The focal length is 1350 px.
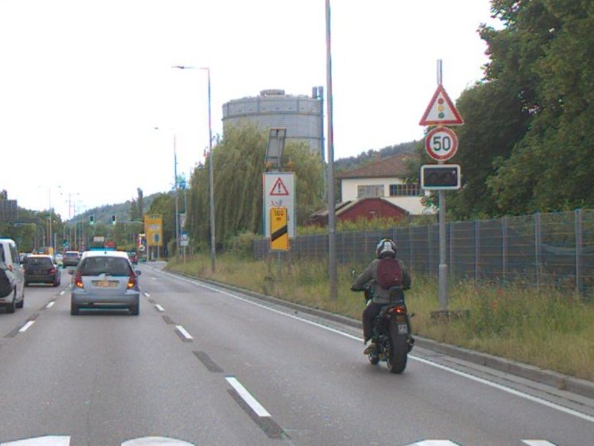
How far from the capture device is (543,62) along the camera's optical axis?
3447 cm

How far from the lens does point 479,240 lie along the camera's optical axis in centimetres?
3432

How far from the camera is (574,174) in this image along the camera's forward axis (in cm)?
3421

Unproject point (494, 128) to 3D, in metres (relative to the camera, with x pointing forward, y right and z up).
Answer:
(47.09, 6.68, 3.08)

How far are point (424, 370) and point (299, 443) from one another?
24.0 feet

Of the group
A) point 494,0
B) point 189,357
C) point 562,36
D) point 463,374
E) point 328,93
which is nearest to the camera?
point 463,374

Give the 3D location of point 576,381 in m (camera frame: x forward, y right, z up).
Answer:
(15.90, 3.21, -1.74)

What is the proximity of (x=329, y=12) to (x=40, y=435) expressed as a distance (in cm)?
2593

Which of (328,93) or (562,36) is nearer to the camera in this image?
(562,36)

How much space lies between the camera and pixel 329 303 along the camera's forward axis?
34431 mm

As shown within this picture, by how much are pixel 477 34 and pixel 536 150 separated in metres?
8.66

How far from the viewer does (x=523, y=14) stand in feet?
132

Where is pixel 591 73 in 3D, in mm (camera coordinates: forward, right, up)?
(31831, 6681, 3260)

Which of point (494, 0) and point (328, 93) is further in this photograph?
point (494, 0)

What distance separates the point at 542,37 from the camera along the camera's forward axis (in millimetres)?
39141

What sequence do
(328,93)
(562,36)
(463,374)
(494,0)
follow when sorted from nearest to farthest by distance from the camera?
(463,374) → (562,36) → (328,93) → (494,0)

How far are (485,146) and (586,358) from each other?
32.8m

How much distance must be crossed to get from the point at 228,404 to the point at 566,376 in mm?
4635

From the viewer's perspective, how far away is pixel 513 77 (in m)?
45.9

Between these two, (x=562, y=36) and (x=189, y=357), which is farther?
(x=562, y=36)

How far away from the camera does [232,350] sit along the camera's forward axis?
21.4 metres

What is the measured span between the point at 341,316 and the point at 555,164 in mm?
7098

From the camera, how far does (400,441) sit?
11.1 m
